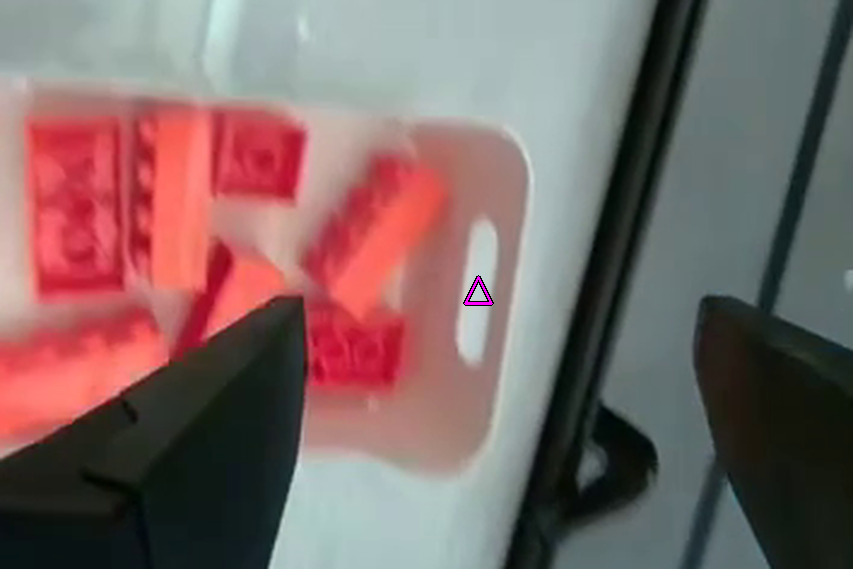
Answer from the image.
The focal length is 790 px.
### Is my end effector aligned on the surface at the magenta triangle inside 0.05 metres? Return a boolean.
False

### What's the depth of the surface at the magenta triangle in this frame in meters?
0.333 metres

